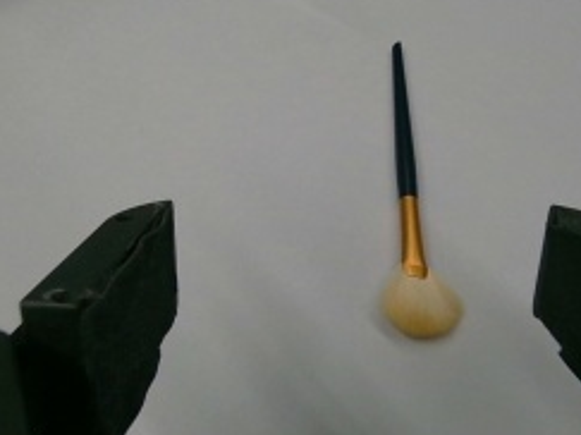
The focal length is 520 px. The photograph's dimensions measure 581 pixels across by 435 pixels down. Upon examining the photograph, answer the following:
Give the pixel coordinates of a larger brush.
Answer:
[402,146]

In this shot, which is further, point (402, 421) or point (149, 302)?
point (402, 421)

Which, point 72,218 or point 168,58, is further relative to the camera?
point 168,58

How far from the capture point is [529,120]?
0.748 ft

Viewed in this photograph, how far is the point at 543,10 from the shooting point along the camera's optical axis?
285mm

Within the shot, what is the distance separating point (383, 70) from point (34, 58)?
18.6 cm

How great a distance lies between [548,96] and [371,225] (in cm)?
11.6

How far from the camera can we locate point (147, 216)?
0.09 meters

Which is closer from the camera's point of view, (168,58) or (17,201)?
(17,201)

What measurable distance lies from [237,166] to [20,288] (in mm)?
93

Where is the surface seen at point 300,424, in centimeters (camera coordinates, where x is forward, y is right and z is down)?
(15.3, 0.3, 6.0)

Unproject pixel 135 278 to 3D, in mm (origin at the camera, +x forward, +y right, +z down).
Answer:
(78, -23, 9)

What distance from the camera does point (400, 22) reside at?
0.930ft

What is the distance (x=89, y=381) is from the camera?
0.07 m

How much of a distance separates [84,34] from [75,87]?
0.05 metres

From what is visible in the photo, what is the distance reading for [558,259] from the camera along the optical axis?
0.295 ft

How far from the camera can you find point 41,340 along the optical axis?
6.6cm

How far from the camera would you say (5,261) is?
196 mm
